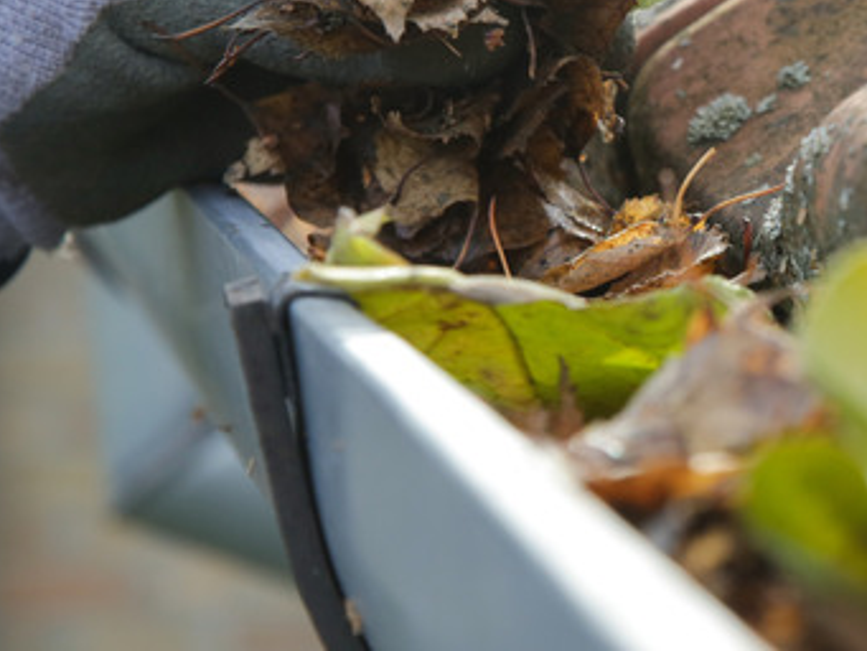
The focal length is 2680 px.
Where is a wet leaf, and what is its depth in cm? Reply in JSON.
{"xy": [522, 331], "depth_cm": 46.4}
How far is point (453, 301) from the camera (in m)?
0.46
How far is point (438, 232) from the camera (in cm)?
54.7
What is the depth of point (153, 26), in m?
0.59
